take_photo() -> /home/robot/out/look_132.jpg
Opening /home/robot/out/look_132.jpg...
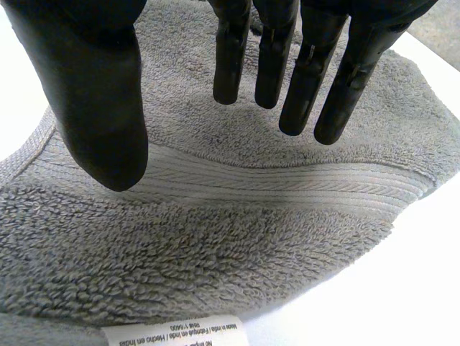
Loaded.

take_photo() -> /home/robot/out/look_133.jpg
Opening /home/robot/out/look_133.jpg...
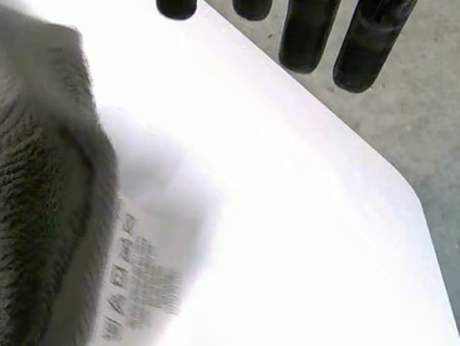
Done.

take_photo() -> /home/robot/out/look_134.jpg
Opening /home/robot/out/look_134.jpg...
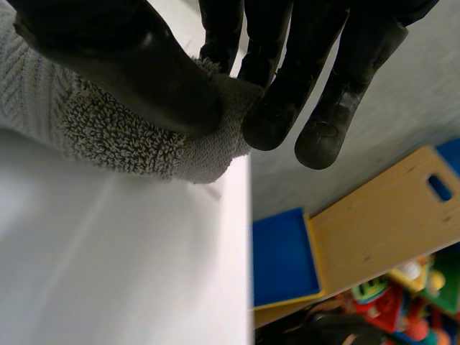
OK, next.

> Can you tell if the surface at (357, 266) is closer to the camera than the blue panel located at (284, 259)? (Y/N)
Y
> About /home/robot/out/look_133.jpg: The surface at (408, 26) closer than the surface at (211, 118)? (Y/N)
N
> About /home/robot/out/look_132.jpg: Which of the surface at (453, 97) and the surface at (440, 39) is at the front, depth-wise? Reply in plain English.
It's the surface at (453, 97).
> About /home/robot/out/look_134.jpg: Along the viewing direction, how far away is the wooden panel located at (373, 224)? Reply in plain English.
It's 812 mm away.
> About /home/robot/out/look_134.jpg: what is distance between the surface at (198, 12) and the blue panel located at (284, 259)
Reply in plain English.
Around 745 mm.
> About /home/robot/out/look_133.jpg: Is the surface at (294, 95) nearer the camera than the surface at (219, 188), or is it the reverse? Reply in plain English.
It looks like the surface at (219, 188) is nearer.
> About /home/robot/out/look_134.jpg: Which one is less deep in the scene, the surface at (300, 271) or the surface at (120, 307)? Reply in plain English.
It's the surface at (120, 307).
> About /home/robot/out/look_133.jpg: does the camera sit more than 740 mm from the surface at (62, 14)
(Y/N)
N
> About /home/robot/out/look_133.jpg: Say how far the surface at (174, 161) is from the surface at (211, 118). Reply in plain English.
Approximately 86 mm.
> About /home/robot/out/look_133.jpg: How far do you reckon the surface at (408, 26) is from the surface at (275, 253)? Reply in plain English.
390 mm or so.
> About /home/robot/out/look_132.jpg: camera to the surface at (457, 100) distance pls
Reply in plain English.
That's 446 mm.
